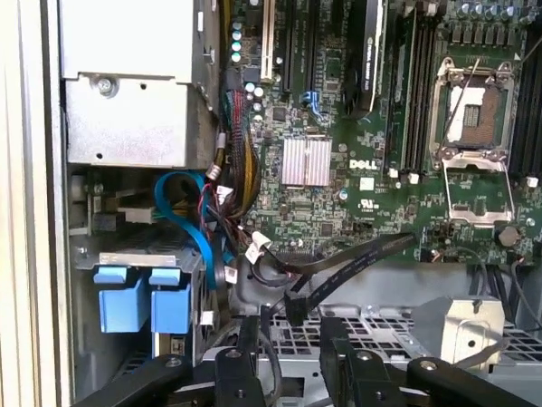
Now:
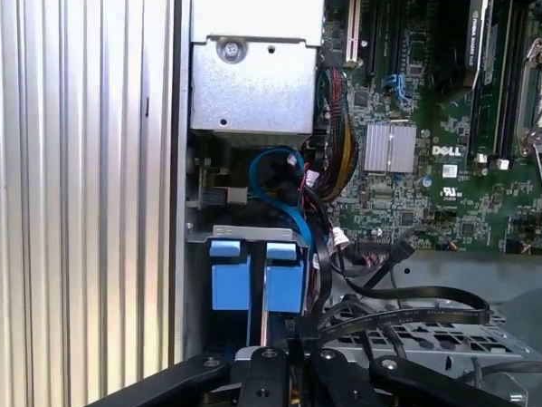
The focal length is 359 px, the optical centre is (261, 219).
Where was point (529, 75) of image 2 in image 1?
[439, 93]
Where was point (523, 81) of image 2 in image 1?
[434, 98]
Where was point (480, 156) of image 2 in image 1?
[391, 171]
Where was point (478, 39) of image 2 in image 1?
[373, 64]
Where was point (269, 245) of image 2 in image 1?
[154, 271]
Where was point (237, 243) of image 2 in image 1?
[123, 269]
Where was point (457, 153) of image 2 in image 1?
[373, 167]
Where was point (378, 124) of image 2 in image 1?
[295, 139]
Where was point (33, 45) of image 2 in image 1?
out of view
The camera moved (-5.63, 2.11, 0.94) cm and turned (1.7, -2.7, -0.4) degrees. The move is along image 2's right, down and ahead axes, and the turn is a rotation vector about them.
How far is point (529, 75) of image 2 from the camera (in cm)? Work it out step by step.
Match in image 1: (439, 93)
Lens distortion: small
With the camera's turn undone = (439, 93) rotated by (-1.7, 2.7, 0.4) degrees = (460, 103)
Parallax in x = 460 - 529 = -69 px
Pixels from centre = 460 - 261 = 199 px
Depth = (focal length · move right - pixels from centre · move ahead) / parallax = (359 · (-5.63) - 199 · 0.94) / (-69) = (-2021.17 - 187.06) / (-69) = -2208.23 / (-69) = 32.0 cm
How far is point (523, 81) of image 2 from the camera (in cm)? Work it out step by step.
Match in image 1: (434, 98)
Lens distortion: small
With the camera's turn undone = (434, 98) rotated by (-1.7, 2.7, 0.4) degrees = (454, 108)
Parallax in x = 454 - 523 = -69 px
Pixels from centre = 454 - 261 = 193 px
Depth = (focal length · move right - pixels from centre · move ahead) / parallax = (359 · (-5.63) - 193 · 0.94) / (-69) = (-2021.17 - 181.42) / (-69) = -2202.59 / (-69) = 31.9 cm
